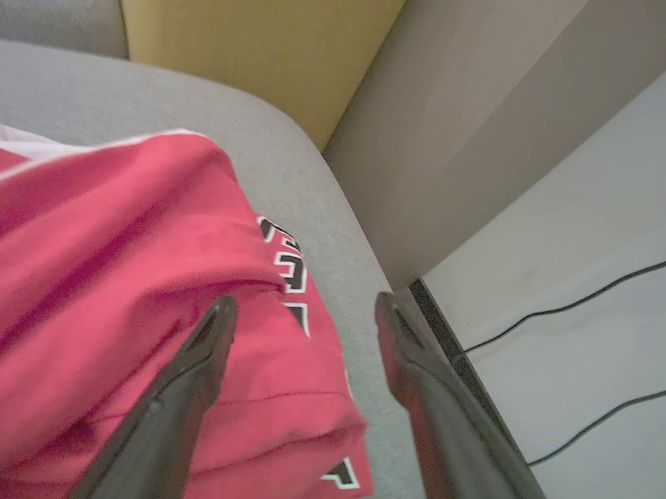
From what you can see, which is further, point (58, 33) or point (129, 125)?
point (58, 33)

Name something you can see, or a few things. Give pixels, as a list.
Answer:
- garment [64, 276]

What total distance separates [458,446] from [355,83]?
1.719ft

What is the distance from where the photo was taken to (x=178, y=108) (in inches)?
12.01

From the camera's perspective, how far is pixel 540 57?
35.8cm

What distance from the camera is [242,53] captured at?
0.39 meters

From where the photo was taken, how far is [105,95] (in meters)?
0.27

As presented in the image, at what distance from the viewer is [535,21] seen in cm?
35.7

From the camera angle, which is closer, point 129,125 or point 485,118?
point 129,125

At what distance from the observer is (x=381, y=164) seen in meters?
0.53

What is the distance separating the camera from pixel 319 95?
49.5cm

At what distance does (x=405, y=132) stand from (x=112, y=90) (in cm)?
35.5

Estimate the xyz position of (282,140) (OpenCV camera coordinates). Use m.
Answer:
(-0.053, -0.113, 0.361)

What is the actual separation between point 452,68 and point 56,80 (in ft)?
1.32

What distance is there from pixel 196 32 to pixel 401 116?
27.4cm

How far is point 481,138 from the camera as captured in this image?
435 mm

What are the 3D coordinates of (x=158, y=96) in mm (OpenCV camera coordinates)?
(-156, -137, 302)
